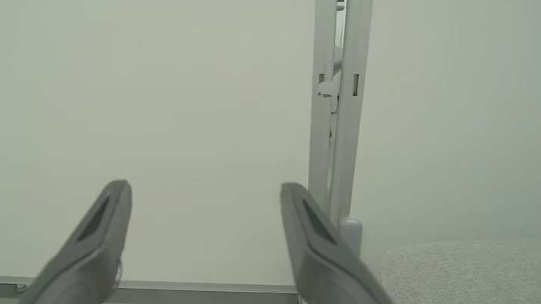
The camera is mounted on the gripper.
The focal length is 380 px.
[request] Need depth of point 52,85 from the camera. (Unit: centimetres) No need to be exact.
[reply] 61 centimetres
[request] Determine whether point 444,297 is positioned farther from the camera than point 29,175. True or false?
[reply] False
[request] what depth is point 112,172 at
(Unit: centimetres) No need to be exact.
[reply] 67 centimetres
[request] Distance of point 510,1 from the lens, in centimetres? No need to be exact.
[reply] 63 centimetres
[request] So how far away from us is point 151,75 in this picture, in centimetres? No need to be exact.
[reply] 62 centimetres
